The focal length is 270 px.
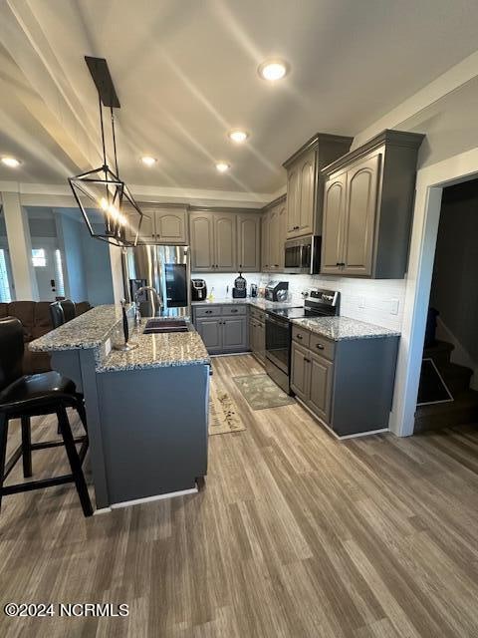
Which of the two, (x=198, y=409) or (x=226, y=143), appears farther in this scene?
(x=226, y=143)

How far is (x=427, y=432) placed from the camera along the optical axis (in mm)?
2498

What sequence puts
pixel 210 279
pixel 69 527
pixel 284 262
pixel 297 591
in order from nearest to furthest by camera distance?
pixel 297 591
pixel 69 527
pixel 284 262
pixel 210 279

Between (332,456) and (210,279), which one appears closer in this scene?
(332,456)

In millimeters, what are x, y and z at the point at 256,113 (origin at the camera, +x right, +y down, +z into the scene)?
(148, -1746, 2291)

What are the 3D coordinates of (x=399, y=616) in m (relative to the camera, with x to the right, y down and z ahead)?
(0.70, 1.29, 1.17)

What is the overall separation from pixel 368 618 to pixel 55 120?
135 inches

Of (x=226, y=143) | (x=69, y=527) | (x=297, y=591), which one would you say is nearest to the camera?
(x=297, y=591)

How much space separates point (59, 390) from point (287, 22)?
2437mm

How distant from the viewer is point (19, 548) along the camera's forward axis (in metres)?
1.44

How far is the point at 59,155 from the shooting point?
302 centimetres

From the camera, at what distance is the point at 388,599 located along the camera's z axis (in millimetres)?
1229

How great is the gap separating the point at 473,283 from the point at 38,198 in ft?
19.5

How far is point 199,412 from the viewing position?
1.75m

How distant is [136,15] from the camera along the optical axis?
4.59 feet

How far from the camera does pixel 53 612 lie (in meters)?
1.18

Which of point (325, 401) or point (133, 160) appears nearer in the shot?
point (325, 401)

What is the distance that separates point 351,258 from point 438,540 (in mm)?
1991

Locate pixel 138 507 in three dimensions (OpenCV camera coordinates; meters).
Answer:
(-0.63, 1.19, 1.71)

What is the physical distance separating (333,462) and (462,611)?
981 mm

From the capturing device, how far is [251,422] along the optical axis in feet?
8.73

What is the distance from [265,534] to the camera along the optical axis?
1.53 meters

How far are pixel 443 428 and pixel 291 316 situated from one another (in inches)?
70.7
